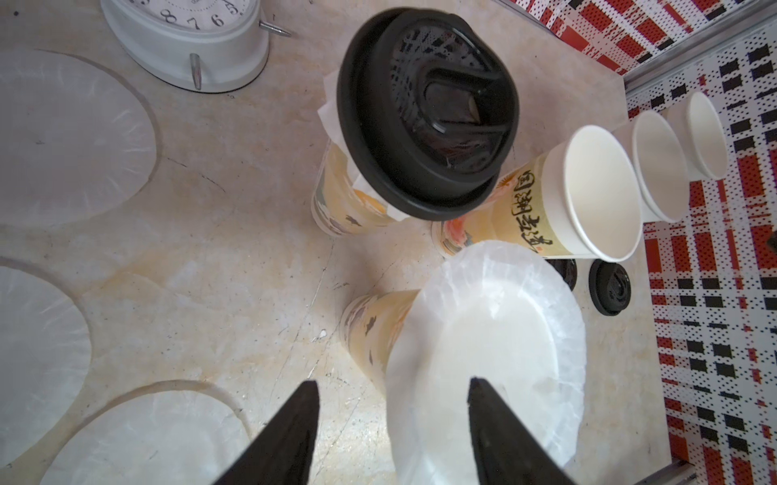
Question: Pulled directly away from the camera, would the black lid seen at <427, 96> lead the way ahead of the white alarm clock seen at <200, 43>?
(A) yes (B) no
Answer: B

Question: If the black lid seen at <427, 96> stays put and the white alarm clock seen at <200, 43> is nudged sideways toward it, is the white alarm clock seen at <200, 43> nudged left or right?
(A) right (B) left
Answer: A

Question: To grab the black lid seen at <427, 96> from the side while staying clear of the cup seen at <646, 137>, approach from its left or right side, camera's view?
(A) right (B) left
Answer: B

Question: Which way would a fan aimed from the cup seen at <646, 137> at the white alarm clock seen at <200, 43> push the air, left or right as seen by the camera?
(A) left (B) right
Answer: A

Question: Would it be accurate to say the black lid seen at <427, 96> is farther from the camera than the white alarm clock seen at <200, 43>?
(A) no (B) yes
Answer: A

